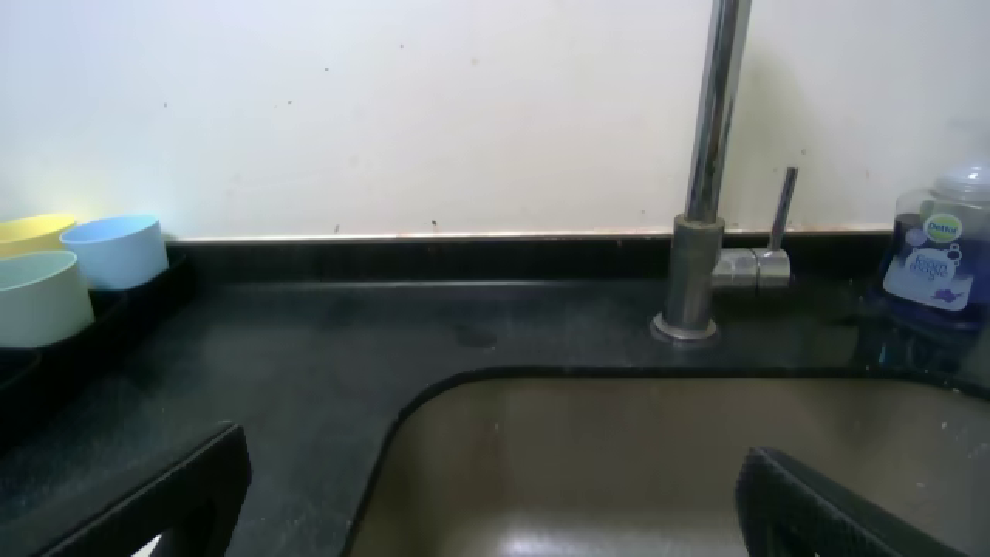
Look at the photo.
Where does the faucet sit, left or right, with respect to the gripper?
The side of the gripper that the faucet is on is the right.
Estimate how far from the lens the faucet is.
The estimated depth of the faucet from the camera is 15.6 in.
